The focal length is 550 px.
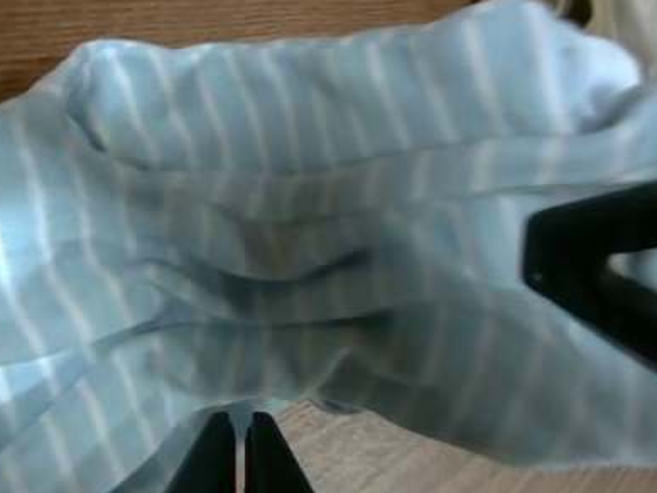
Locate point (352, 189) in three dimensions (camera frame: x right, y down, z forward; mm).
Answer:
(5, -13, 125)

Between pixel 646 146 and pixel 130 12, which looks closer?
pixel 646 146

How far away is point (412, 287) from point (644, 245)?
43mm

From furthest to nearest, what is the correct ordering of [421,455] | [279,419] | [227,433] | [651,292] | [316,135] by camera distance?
[421,455]
[279,419]
[316,135]
[651,292]
[227,433]

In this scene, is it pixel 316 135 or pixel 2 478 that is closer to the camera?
pixel 2 478

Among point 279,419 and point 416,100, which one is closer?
point 416,100

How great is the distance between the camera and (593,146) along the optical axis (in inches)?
4.05

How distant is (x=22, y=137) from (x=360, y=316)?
0.274 ft

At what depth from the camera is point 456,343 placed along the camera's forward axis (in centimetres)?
12.0

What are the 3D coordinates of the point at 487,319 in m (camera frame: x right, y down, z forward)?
(0.032, 0.015, 0.117)

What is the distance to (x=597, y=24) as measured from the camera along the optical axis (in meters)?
0.268

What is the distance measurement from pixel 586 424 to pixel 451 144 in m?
0.060

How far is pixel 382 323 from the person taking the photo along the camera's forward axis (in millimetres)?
128

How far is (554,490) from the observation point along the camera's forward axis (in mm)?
274

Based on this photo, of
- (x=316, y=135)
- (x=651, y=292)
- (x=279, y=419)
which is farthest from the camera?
(x=279, y=419)

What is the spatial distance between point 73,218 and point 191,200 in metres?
0.027

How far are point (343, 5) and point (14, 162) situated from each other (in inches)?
5.07

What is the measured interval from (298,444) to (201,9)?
13.0 cm

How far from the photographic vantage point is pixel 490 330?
0.117m

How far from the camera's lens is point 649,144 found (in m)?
0.101

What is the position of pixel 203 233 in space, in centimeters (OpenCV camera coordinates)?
(-3.0, -0.3, 12.7)

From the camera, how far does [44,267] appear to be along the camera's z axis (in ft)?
0.353

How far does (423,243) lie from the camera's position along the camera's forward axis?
120mm
